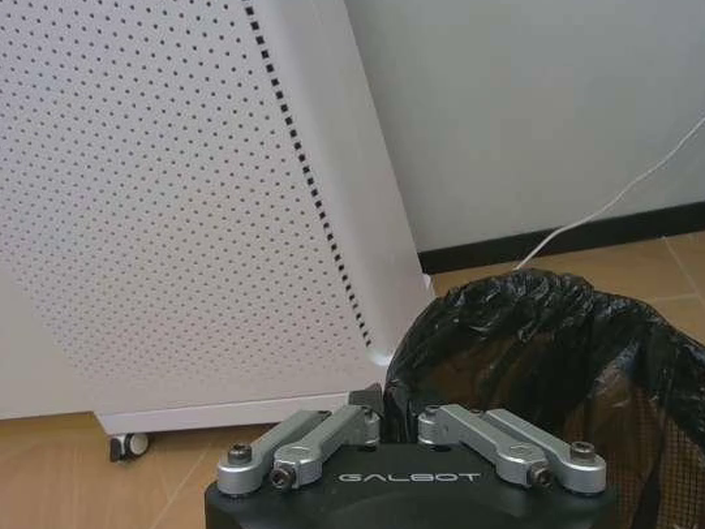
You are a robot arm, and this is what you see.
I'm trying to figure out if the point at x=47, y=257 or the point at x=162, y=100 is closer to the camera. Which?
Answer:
The point at x=162, y=100
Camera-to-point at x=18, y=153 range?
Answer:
65.7 cm
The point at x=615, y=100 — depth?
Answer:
92.2 cm
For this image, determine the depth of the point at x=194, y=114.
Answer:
57.4 cm
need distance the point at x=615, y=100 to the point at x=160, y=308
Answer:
85.0 cm
